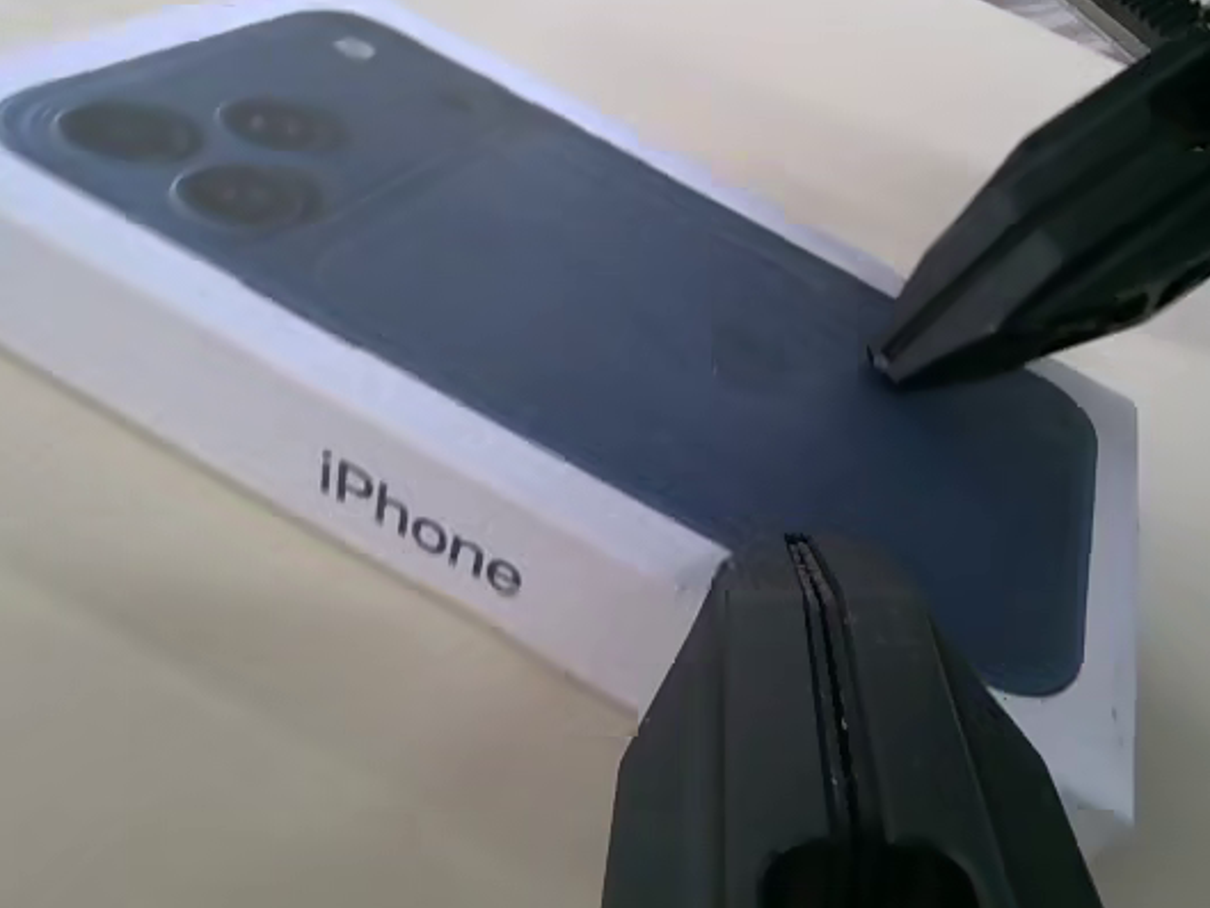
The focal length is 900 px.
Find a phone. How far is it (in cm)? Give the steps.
Position in the image: (373, 184)
Endpoints: (141, 60), (1084, 570)
Size in pixels = √((1084 − 141)² + (570 − 60)²) = 1072 px
True size ≈ 16.6 cm
Distance = focal length × true size ÷ size in pixels = 900 × 16.6 ÷ 1072 = 13.9 cm
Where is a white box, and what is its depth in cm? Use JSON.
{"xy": [570, 566], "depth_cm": 10.6}
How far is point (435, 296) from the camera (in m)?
0.124
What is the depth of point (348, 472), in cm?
11.2
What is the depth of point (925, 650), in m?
0.071
